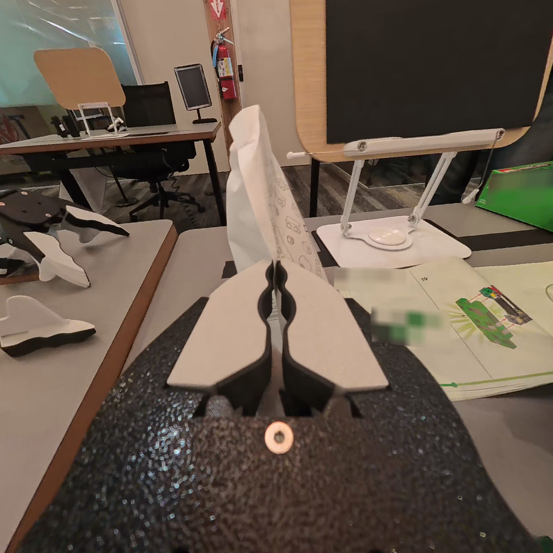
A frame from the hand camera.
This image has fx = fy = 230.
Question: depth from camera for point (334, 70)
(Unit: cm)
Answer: 27.1

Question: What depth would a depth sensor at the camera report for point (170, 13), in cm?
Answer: 250.7

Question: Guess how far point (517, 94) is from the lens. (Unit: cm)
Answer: 30.2

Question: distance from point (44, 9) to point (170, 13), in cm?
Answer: 127.5

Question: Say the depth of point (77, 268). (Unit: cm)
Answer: 30.2

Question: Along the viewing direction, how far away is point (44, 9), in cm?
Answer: 241.7

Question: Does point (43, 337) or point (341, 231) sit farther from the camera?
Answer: point (341, 231)

